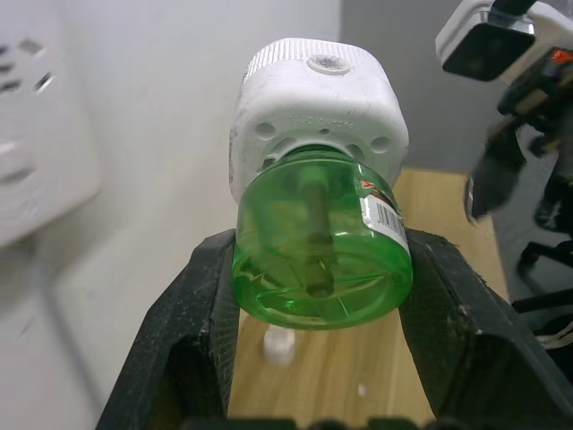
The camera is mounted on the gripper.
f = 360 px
Find the true width of the heater. Report lengths in m. Roughly is fine. Format: JSON -> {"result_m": 0.05}
So how far away from us is the new bottle in this picture? Report lengths in m. Roughly is fine. Format: JSON -> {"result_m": 0.07}
How long is it, the heater? Report lengths in m. Roughly is fine. Format: JSON -> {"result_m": 0.09}
